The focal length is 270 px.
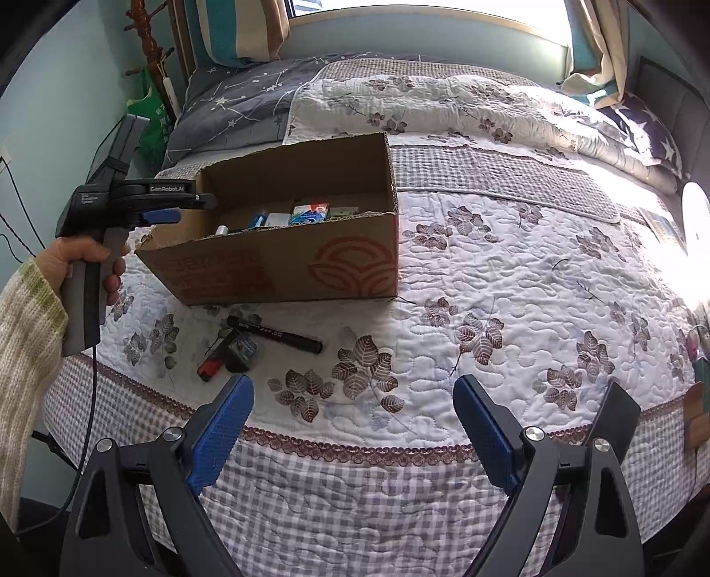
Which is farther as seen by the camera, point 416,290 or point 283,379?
point 416,290

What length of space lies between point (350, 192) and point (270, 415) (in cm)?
36.1

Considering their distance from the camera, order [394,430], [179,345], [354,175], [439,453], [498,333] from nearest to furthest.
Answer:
1. [439,453]
2. [394,430]
3. [498,333]
4. [179,345]
5. [354,175]

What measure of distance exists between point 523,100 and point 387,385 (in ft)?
2.744

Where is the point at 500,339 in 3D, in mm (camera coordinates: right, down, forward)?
(170, 40, 276)

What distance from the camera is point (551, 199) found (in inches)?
15.59

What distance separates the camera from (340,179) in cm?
41.7

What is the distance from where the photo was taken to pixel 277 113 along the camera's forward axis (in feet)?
2.020

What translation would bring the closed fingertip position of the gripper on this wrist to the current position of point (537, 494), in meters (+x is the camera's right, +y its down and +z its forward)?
(0.047, 0.013, -0.084)

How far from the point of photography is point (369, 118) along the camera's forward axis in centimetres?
59.0

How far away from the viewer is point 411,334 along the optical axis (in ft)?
0.977

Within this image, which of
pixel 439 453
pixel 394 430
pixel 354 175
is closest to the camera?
pixel 439 453

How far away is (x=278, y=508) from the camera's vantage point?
203mm

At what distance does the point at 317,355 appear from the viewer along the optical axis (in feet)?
0.983

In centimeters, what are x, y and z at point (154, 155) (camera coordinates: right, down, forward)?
(-88.0, -66.5, 85.1)

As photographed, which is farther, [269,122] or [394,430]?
[269,122]

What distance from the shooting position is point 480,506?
7.18 inches

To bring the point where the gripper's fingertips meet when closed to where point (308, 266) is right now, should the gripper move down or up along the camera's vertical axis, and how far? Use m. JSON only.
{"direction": "up", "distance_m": 0.076}

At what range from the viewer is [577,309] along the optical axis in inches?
10.90

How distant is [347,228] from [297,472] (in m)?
0.234

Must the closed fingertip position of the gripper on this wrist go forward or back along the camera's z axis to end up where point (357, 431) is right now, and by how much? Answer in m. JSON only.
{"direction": "forward", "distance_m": 0.119}

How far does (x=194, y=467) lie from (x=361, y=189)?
0.446 m

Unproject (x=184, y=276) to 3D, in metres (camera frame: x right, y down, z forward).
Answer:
(-0.213, -0.035, 0.303)

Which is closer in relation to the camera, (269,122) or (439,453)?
(439,453)

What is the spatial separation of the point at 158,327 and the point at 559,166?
90.5 cm

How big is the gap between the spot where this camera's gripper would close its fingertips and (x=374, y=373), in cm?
15.7

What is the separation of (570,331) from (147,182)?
477 mm
